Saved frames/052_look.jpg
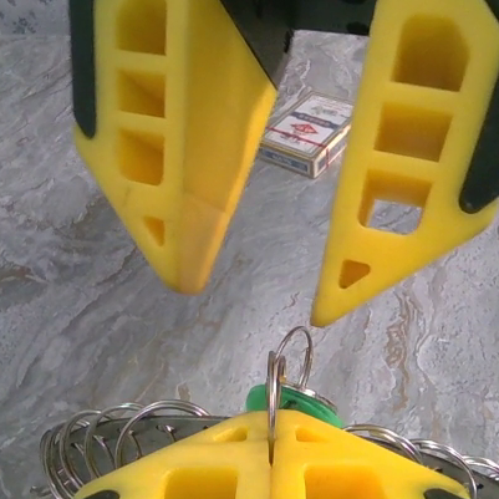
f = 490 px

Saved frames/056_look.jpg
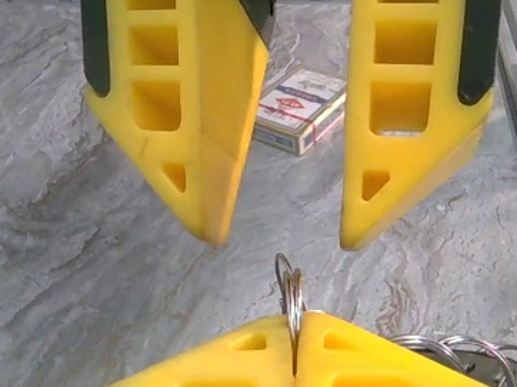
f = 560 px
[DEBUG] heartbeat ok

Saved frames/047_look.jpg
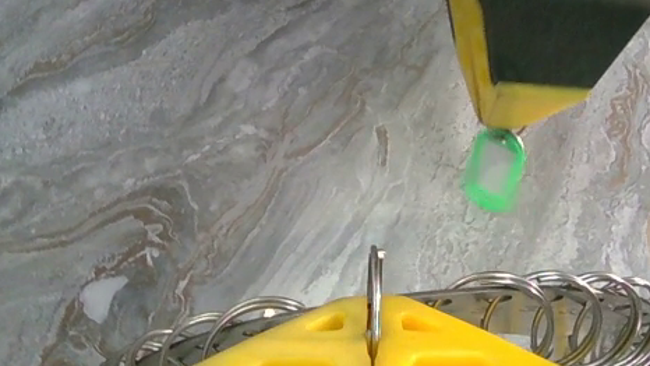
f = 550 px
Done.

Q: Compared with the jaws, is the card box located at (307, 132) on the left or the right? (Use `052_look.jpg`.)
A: Looks like right.
